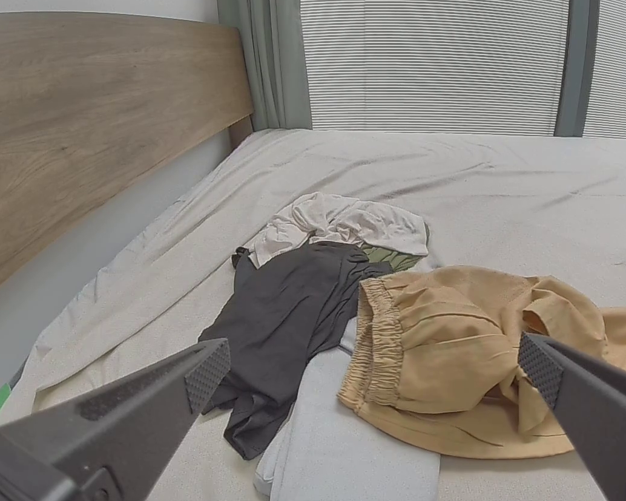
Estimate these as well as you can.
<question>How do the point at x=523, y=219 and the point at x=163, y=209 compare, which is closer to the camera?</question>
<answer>The point at x=523, y=219</answer>
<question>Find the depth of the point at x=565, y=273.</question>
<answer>Approx. 46.1 cm</answer>
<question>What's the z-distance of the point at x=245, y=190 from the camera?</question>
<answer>Approx. 84.4 cm</answer>
